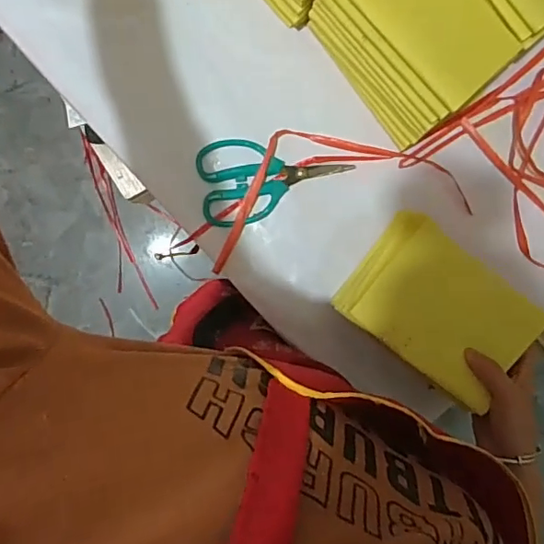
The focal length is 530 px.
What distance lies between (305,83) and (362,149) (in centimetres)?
9.2

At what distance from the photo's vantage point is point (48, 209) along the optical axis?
1.42m

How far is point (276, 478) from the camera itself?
8.61 inches

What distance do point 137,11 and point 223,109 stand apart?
12.5 centimetres

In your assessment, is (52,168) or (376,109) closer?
(376,109)

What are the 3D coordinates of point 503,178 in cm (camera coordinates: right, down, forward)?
(25.1, -10.1, 55.1)

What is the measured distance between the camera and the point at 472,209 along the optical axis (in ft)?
1.81

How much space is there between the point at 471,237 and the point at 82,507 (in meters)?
0.48

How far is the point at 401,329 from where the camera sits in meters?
0.47

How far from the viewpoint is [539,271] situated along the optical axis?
0.55m

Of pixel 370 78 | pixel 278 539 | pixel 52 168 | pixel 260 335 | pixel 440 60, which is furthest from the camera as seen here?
pixel 52 168

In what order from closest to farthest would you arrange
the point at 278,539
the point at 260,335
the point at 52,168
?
the point at 278,539 → the point at 260,335 → the point at 52,168

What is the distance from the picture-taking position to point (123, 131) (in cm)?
52.3

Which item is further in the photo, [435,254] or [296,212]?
[296,212]

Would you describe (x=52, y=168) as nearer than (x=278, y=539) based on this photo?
No

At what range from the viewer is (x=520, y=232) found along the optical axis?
21.86 inches

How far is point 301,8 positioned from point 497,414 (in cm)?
41.6

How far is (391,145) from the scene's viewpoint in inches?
21.23

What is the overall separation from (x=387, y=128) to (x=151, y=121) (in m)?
0.24

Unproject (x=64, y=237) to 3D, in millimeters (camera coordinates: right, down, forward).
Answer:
(-536, -94, 1421)

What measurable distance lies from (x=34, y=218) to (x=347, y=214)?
3.680 ft

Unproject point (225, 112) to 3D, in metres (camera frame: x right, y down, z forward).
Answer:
(-0.047, -0.164, 0.539)

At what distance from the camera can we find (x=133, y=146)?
1.724 ft
